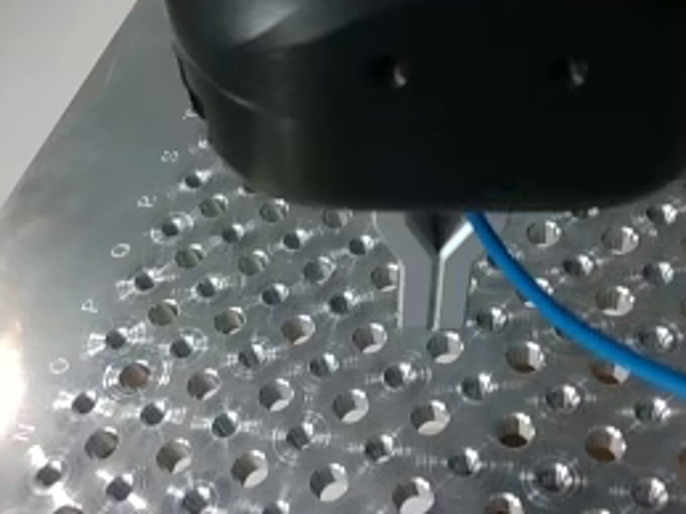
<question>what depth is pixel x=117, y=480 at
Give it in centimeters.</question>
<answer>19.9 cm from the camera.</answer>
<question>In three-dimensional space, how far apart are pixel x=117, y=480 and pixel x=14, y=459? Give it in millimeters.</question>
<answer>Straight line: 30 mm.</answer>
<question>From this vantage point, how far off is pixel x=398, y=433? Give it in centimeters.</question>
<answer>Depth: 19.2 cm.</answer>
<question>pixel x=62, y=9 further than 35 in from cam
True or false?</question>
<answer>false</answer>
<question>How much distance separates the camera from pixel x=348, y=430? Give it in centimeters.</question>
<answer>It's 19.5 cm away.</answer>
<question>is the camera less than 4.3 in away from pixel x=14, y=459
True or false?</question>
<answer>false</answer>
